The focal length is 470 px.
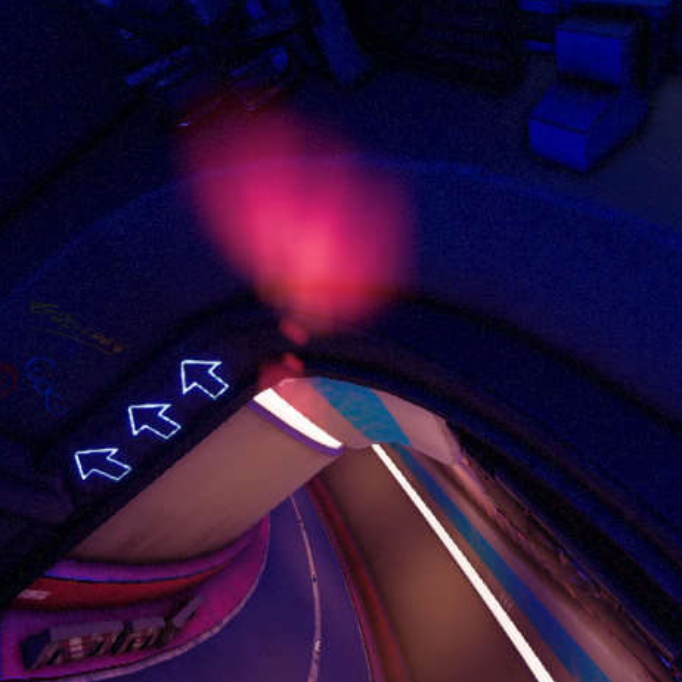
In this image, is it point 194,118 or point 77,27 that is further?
point 77,27

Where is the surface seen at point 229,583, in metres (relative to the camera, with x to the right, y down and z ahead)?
(-5.11, 11.01, 20.76)

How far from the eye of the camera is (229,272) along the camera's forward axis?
7.92 metres

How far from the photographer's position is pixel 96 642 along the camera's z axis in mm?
11595

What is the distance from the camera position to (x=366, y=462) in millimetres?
48939

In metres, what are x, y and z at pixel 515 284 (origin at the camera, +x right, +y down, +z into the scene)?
(1.77, -0.58, 5.10)

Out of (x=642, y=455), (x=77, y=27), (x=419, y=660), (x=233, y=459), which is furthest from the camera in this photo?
(x=419, y=660)

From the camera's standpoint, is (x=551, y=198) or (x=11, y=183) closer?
(x=551, y=198)

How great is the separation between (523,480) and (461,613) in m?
28.2

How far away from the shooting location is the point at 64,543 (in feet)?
32.7

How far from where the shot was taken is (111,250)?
283 inches

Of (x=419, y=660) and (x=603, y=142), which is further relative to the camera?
(x=419, y=660)

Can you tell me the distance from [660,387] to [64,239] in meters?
7.75

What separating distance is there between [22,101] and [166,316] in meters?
4.48

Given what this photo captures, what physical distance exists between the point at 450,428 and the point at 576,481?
226cm

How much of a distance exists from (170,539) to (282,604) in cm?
1290

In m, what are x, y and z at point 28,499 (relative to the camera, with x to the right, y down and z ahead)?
(-5.83, 2.96, 8.19)

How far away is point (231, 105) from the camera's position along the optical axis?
6.88m

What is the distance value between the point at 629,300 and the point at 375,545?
1634 inches

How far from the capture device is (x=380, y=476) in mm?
46976

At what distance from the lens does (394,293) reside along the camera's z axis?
278 inches

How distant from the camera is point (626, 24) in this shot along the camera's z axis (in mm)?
3109

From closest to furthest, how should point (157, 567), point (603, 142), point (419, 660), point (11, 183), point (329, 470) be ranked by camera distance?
1. point (603, 142)
2. point (11, 183)
3. point (157, 567)
4. point (419, 660)
5. point (329, 470)
